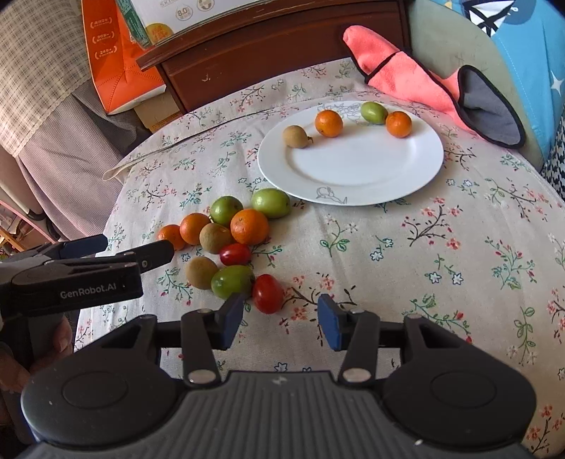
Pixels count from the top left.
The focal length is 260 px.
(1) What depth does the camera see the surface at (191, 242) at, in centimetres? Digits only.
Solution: 23.6
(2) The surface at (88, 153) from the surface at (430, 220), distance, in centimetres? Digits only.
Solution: 66.7
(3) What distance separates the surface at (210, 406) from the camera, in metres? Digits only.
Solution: 0.046
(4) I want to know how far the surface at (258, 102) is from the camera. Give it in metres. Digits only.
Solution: 0.392
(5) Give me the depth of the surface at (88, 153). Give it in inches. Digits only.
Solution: 18.8
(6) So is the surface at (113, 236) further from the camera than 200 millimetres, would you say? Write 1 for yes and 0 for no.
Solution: 1
